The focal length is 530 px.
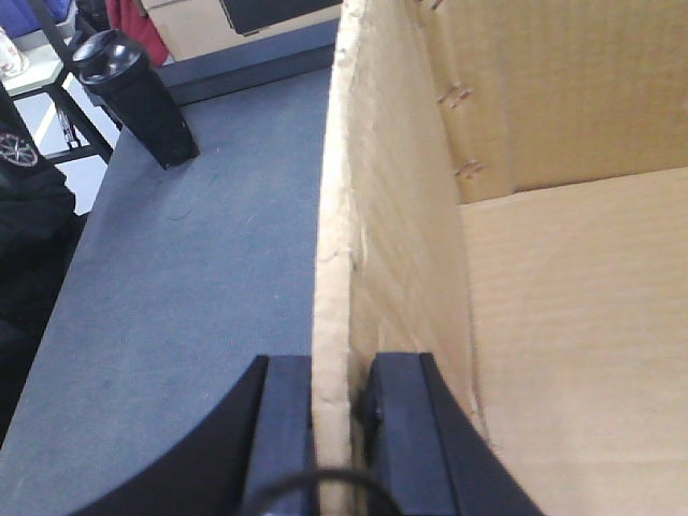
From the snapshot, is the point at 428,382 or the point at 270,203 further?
the point at 270,203

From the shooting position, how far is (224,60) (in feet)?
2.92

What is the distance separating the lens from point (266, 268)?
2.089 feet

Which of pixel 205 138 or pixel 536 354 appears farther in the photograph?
pixel 205 138

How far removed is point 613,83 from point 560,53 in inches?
1.37

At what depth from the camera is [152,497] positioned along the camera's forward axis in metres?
0.06

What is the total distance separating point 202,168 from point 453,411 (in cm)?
76.9

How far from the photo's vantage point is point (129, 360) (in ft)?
1.99

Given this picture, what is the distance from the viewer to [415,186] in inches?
7.73

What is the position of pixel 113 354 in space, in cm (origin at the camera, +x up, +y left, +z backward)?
(-13.8, 25.3, -62.1)

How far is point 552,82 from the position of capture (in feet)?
0.92

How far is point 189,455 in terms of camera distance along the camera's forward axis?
0.07 meters

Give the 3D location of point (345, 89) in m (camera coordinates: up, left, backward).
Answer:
(0.037, -0.004, -0.136)

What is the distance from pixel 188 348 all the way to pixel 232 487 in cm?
55.3

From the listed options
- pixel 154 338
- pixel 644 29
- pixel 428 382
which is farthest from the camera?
pixel 154 338

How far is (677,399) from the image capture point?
0.834 feet

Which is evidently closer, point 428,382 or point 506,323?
point 428,382

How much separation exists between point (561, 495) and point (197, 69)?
83.7 centimetres

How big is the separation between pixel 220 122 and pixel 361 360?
81.6 cm

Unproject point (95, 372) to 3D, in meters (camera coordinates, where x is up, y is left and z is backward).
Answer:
(-0.157, 0.269, -0.611)

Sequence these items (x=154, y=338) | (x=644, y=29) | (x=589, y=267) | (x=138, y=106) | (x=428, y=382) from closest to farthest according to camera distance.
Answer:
(x=428, y=382)
(x=644, y=29)
(x=589, y=267)
(x=154, y=338)
(x=138, y=106)

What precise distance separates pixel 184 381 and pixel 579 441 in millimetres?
416

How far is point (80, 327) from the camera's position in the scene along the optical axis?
671mm
